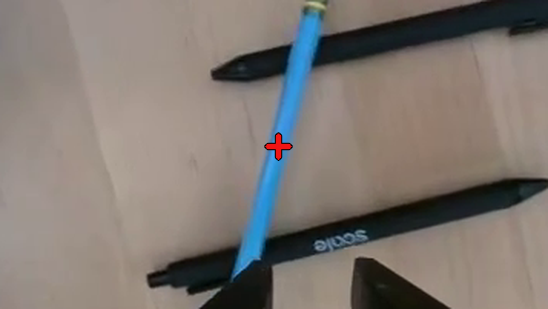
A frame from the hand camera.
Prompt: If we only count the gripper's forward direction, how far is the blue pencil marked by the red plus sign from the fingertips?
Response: 3.1 inches

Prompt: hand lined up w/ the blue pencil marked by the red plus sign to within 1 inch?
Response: yes

